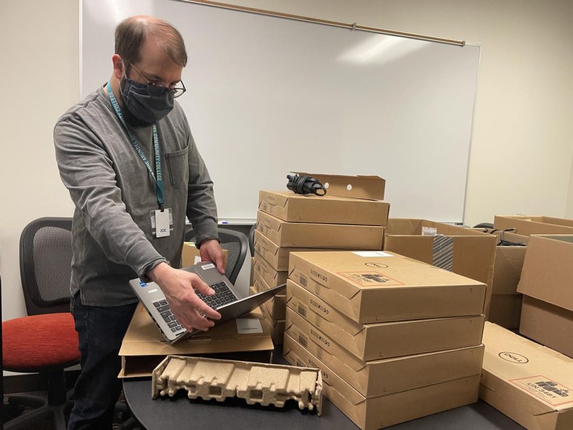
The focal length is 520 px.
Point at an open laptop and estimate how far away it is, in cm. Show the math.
Location: (216, 301)
Edge pixels: (143, 305), (283, 288)
Size in the image = √((283 - 143)² + (305 - 288)²) = 141 px
Real size ≈ 37.5 cm
Depth = focal length × real size / size in the image = 520 × 37.5 / 141 = 138.3 cm
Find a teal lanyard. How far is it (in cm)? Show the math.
Location: (140, 151)
Edge pixels: (108, 82), (164, 203)
Size in the image = √((164 - 108)² + (203 - 82)²) = 133 px
Real size ≈ 40.5 cm
Depth = focal length × real size / size in the image = 520 × 40.5 / 133 = 158.3 cm
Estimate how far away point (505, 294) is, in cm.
184.4
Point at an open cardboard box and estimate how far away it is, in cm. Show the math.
Location: (202, 344)
Edge pixels: (120, 349), (270, 339)
Size in the image = √((270 - 120)² + (349 - 339)²) = 150 px
Real size ≈ 39.0 cm
Depth = focal length × real size / size in the image = 520 × 39.0 / 150 = 135.2 cm
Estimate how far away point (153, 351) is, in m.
1.28
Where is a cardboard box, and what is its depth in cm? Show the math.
Location: (380, 333)
Edge pixels: (294, 318), (479, 343)
Size in the image = √((479 - 294)² + (343 - 318)²) = 187 px
Real size ≈ 43.9 cm
Depth = focal length × real size / size in the image = 520 × 43.9 / 187 = 122.1 cm
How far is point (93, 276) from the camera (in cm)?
151.5
